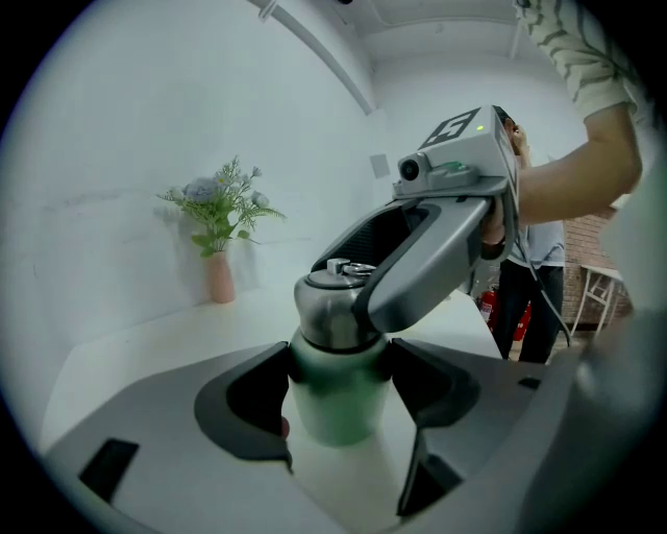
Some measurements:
depth of the point at 347,176
(A) 90.9 cm
(B) 56.0 cm
A
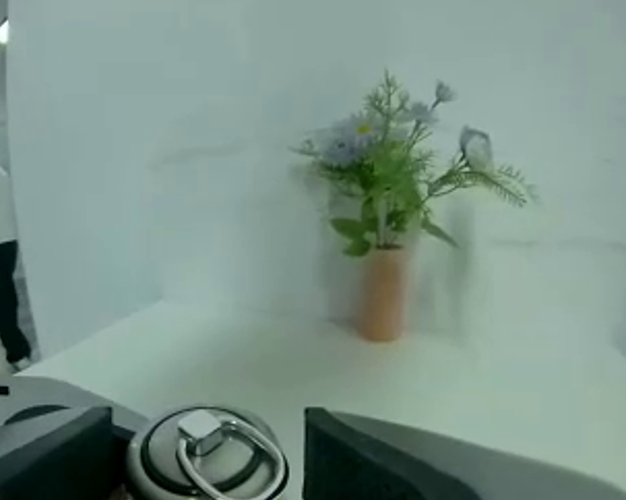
depth of the steel lid at 207,472
(A) 13.1 cm
(B) 23.6 cm
(C) 7.3 cm
(D) 42.6 cm
C
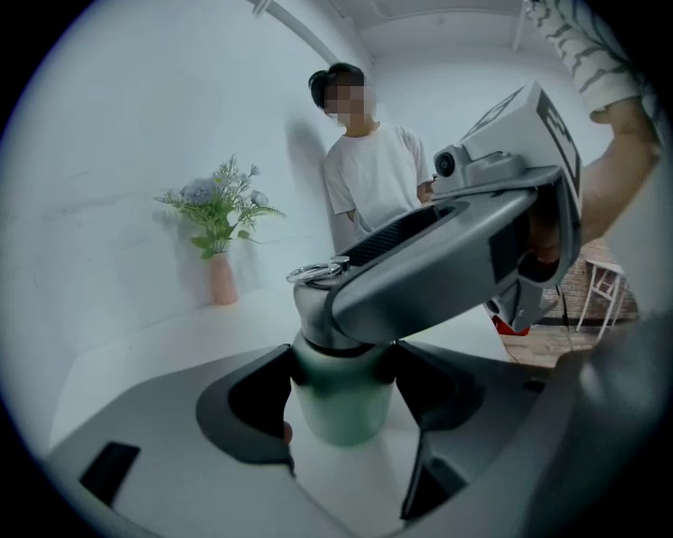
depth of the bottle at 339,412
(A) 4.1 cm
(B) 8.8 cm
B
